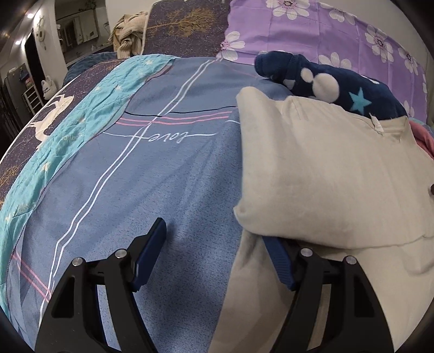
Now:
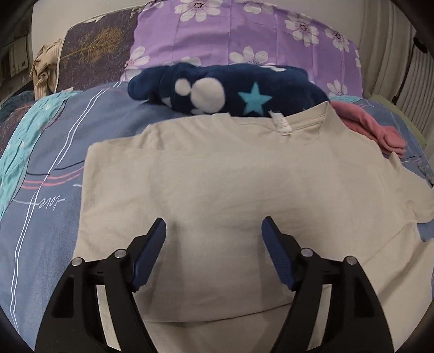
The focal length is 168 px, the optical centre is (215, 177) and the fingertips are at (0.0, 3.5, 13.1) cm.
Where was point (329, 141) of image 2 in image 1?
[406, 148]
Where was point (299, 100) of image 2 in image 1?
[388, 110]
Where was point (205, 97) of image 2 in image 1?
[324, 89]
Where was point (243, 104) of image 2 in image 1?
[351, 102]
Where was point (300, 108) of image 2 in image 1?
[388, 116]
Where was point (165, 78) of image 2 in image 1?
[292, 63]
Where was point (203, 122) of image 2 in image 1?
[326, 107]
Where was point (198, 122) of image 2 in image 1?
[324, 106]
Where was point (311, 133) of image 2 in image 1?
[395, 138]
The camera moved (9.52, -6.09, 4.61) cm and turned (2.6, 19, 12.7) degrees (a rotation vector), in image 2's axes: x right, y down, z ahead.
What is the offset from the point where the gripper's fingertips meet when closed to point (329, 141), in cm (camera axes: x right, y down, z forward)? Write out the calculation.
In image 1: (406, 148)
Lens distortion: too large to triangulate
Depth by eye ≈ 20.8 cm
Right of the camera ≈ 17.4 cm
Down from the camera ≈ -5.4 cm
From the fingertips = (right, down, depth) - fingertips = (17.4, -5.4, 20.8) - (0.0, 3.5, 13.1) = (17.4, -8.9, 7.7) cm
Would closing now pinch that exact spot? no
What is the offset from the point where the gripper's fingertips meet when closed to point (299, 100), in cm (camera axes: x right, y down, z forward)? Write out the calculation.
In image 1: (388, 110)
Lens distortion: too large to triangulate
Depth by eye ≈ 22.3 cm
Right of the camera ≈ 13.3 cm
Down from the camera ≈ -12.2 cm
From the fingertips = (right, down, depth) - fingertips = (13.3, -12.2, 22.3) - (0.0, 3.5, 13.1) = (13.3, -15.7, 9.2) cm
Would closing now pinch that exact spot? no
